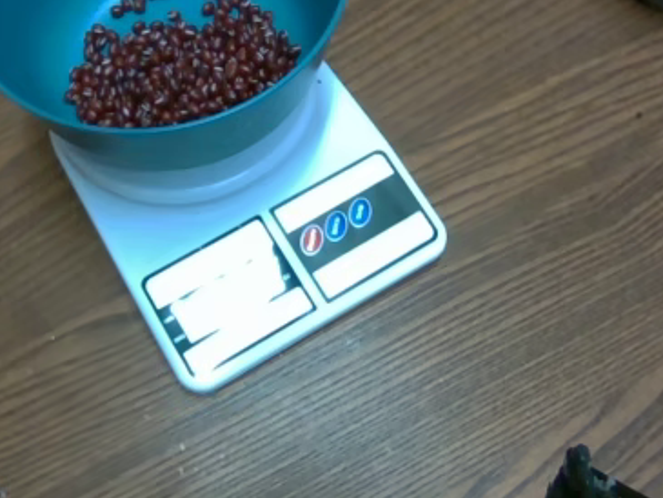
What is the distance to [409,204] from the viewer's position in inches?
12.09

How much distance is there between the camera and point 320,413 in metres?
0.281

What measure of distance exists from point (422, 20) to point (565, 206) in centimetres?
14.4

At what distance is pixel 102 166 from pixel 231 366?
11.3cm

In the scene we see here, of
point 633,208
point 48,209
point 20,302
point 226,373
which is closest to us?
point 226,373

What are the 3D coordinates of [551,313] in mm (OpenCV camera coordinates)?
(110, 33, 308)

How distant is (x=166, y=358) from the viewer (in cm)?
28.6

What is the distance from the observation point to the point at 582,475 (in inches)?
3.50

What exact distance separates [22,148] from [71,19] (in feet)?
0.260

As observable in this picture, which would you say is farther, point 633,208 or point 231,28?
point 633,208

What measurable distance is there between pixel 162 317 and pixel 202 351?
2.6cm

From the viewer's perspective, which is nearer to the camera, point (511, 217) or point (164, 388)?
point (164, 388)

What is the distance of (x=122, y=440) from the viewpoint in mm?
269

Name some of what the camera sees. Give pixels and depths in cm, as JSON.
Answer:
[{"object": "display", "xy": [224, 295], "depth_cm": 28.2}]

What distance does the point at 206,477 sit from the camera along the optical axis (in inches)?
10.47

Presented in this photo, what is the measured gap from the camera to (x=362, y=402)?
28.4cm

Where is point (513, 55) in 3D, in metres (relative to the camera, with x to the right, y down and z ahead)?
(0.107, -0.115, 0.371)

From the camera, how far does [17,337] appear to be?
285 mm
